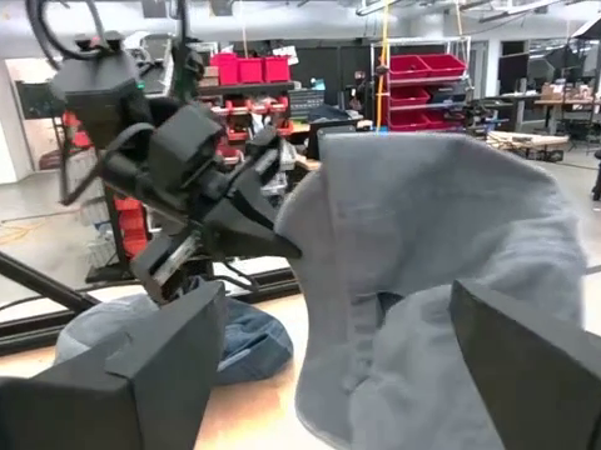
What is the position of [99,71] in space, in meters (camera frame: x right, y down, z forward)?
(-0.156, -0.119, 0.311)

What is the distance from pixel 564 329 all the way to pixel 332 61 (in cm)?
522.4

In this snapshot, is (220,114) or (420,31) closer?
(220,114)

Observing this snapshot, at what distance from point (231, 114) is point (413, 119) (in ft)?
10.97

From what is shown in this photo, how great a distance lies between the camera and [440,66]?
497.8 cm

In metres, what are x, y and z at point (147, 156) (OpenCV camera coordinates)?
(-0.132, -0.059, 0.347)

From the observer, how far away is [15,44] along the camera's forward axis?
4.75 meters

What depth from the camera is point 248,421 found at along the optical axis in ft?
1.38

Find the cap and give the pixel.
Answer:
(445, 261)

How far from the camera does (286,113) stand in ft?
7.42

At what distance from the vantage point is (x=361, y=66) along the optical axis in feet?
16.35

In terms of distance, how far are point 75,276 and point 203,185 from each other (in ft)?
9.48

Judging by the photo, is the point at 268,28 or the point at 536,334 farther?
the point at 268,28

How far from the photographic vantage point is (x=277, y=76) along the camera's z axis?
218.9 centimetres

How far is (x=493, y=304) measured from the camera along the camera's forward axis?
0.283ft

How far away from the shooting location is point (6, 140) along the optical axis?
4.99 metres

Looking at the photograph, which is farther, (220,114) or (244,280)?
(220,114)

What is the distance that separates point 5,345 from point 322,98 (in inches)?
184.79
